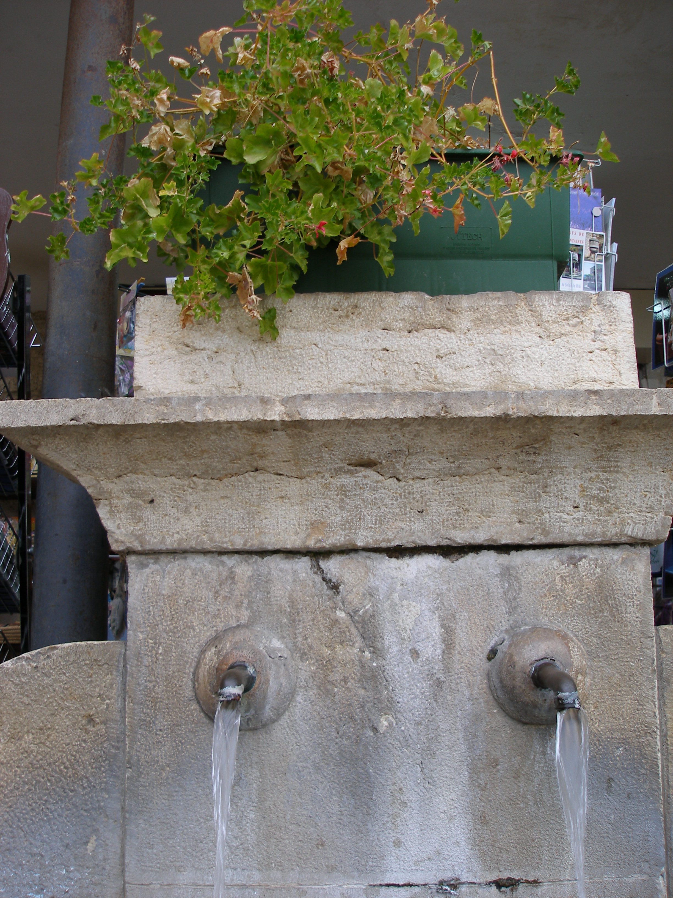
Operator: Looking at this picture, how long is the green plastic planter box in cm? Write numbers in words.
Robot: Fifty centimetres.
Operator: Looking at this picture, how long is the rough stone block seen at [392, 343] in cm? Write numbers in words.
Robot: Sixty-six centimetres.
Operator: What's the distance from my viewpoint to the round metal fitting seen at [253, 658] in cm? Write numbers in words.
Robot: One hundred eleven centimetres.
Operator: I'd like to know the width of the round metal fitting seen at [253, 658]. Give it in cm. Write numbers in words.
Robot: Thirteen centimetres.
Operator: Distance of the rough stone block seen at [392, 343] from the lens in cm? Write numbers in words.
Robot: One hundred eighteen centimetres.
